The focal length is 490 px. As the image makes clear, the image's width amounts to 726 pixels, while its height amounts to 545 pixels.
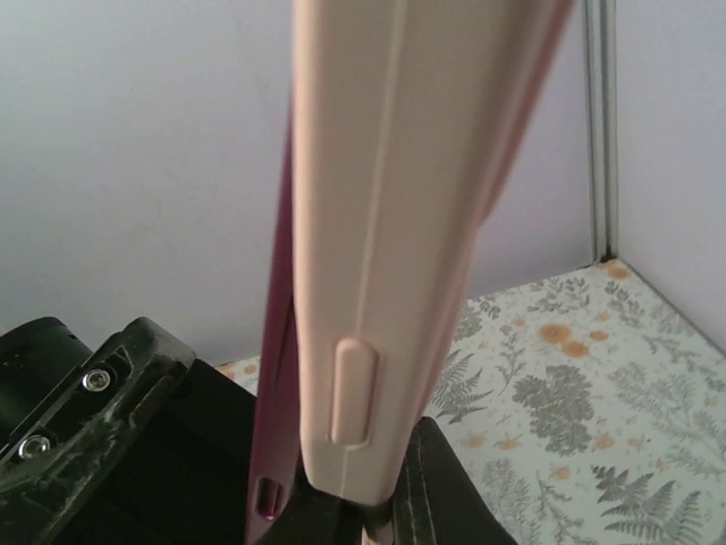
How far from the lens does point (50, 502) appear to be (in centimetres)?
11.2

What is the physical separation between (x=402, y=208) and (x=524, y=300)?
0.71 m

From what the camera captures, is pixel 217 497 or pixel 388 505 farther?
pixel 217 497

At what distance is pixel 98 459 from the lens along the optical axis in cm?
11.9

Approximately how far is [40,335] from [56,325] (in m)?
0.01

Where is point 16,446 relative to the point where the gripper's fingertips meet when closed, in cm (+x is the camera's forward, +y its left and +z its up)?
(3.1, 9.3, -1.0)

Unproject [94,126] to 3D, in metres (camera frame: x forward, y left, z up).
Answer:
(0.646, 0.352, 0.191)

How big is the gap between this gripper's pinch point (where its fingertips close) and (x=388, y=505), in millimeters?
25

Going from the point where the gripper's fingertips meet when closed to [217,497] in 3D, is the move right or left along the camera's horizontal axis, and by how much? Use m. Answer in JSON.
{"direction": "left", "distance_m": 0.050}

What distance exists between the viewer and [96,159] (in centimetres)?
66.8

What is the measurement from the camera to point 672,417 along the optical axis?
489mm

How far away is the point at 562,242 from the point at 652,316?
0.20 metres

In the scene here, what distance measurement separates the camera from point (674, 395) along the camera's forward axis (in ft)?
1.67

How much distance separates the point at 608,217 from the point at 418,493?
0.78 metres

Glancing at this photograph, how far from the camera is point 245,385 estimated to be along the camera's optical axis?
28.41 inches

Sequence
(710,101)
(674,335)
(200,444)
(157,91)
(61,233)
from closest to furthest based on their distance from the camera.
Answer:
(200,444) → (710,101) → (674,335) → (157,91) → (61,233)

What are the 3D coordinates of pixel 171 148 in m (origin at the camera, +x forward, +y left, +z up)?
(0.666, 0.259, 0.168)

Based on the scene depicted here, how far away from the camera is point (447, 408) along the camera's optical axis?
58.2 centimetres

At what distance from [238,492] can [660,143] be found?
612mm

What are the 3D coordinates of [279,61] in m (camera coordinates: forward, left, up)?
(0.618, 0.105, 0.266)

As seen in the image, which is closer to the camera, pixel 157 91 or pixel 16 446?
pixel 16 446

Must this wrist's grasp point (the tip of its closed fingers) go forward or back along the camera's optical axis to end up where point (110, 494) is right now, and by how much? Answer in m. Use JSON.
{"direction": "forward", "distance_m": 0.044}

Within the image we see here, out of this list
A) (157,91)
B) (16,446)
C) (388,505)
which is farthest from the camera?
(157,91)

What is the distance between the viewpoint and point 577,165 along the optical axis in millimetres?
712

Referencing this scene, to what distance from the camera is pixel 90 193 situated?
0.69 m

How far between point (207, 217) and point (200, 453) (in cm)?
60.7

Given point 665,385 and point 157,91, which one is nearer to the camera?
point 665,385
